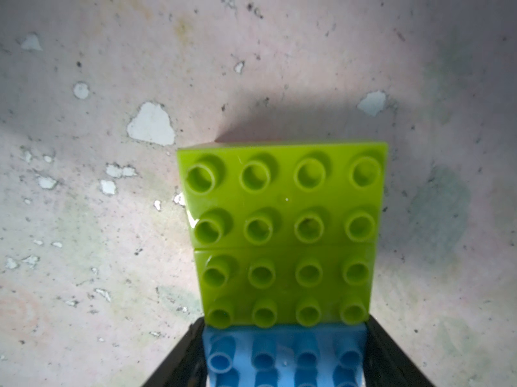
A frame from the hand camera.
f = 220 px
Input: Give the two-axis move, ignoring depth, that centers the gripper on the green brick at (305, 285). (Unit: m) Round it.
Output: right 0.01, up 0.03
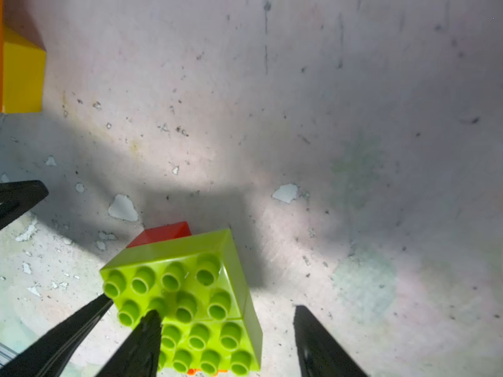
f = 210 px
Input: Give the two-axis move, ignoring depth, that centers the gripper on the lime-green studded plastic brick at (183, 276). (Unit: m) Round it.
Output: left 0.02, up 0.02
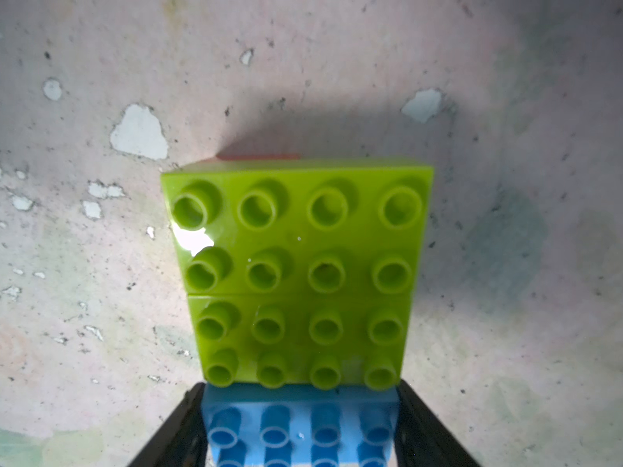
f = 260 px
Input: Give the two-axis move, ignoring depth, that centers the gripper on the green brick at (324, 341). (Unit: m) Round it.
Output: right 0.01, up 0.03
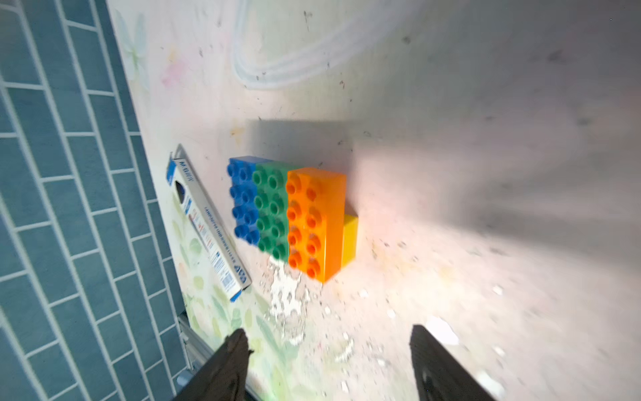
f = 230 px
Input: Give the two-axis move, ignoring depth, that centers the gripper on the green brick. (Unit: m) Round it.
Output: left 0.04, up 0.04
